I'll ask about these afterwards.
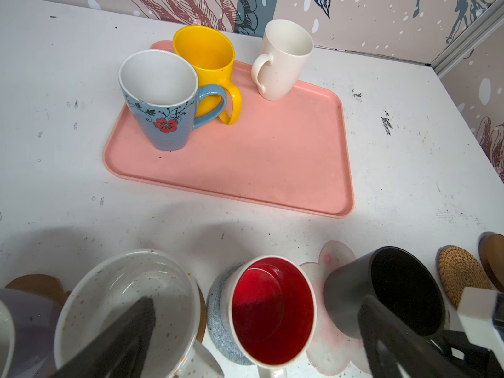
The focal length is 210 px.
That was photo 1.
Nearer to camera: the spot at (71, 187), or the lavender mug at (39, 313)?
the lavender mug at (39, 313)
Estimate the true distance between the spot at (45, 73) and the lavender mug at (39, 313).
around 0.329 meters
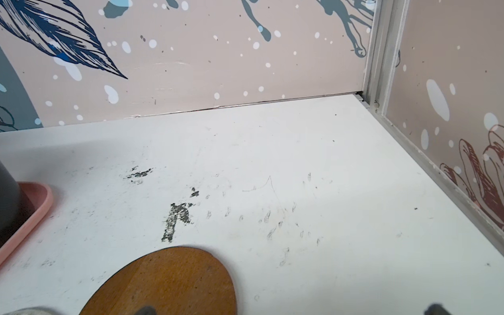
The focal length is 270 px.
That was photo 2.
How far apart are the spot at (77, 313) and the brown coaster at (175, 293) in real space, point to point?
around 0.074 meters
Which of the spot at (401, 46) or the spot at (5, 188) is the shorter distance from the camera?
the spot at (5, 188)
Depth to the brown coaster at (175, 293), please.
around 0.209 meters
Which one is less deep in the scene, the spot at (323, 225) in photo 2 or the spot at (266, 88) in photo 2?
the spot at (323, 225) in photo 2
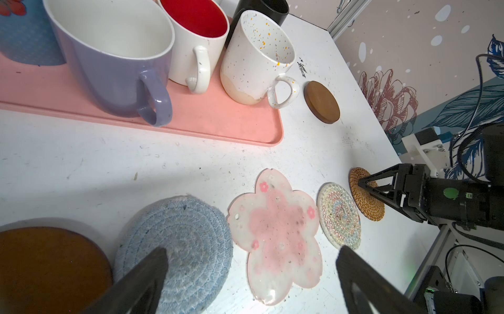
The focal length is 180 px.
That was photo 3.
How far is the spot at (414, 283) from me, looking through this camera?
around 0.340 meters
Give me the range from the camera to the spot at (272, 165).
around 0.284 meters
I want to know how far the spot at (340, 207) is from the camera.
around 0.316 meters
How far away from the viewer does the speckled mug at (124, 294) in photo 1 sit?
around 0.226 meters
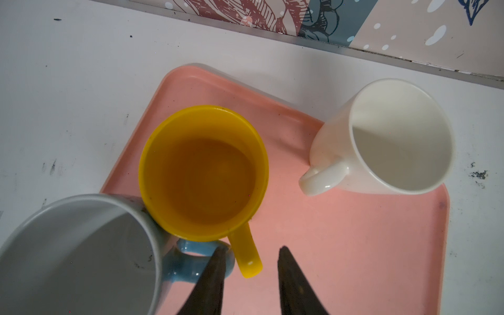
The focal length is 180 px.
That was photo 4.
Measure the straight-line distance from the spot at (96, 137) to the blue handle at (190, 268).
around 0.192 meters
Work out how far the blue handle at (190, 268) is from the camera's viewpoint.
around 0.110 meters
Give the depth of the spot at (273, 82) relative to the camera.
around 0.245 meters
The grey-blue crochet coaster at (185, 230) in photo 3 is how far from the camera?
around 0.183 meters
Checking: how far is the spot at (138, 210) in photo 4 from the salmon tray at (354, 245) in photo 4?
around 0.226 meters
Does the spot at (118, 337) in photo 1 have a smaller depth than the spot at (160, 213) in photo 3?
yes
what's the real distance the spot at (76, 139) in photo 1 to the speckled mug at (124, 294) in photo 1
around 0.214 meters
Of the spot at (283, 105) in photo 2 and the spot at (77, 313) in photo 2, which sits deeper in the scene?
the spot at (283, 105) in photo 2
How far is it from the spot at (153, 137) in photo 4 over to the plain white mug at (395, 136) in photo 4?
around 0.203 meters
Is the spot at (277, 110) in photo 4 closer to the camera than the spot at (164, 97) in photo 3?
no
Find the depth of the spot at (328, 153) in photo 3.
around 0.368 meters
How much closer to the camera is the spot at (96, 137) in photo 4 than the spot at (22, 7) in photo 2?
0.205 meters
